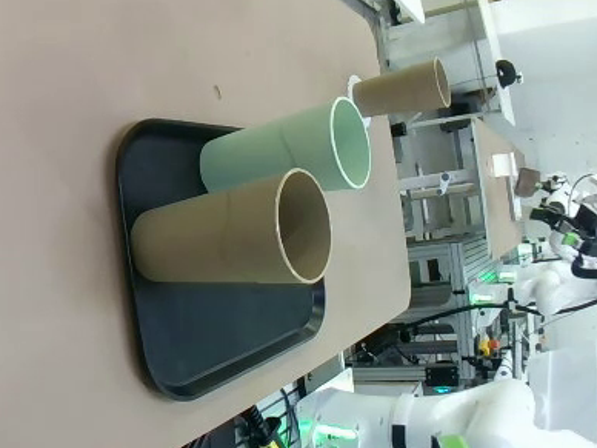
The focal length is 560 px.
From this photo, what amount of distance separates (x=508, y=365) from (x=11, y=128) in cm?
272.8

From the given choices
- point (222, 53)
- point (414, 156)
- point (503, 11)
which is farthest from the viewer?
point (414, 156)

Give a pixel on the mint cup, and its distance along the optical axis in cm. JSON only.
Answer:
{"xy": [291, 151], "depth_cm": 50.2}

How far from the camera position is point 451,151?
515.3cm

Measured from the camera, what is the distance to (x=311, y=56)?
84.0 centimetres

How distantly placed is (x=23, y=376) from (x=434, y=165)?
4.477 meters

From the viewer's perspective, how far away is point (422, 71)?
880mm

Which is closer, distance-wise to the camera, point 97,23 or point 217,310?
point 97,23

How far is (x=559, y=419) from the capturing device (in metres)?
2.177

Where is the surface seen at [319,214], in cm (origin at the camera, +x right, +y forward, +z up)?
(1.7, 45.3, 0.8)

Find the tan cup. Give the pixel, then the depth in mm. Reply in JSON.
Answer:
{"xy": [236, 228], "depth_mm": 400}

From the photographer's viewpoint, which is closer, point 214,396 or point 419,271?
point 214,396

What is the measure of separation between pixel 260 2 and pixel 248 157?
312mm

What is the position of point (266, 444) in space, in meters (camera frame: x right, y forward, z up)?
(-0.045, 0.802, -0.334)

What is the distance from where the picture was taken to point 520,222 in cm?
304.5

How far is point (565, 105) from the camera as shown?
195.08 inches

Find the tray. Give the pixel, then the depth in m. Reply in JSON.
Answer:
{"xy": [220, 336], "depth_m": 0.565}

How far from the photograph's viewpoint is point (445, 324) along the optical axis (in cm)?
265.3

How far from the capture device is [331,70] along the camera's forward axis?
35.49 inches

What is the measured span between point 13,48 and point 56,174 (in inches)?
4.25
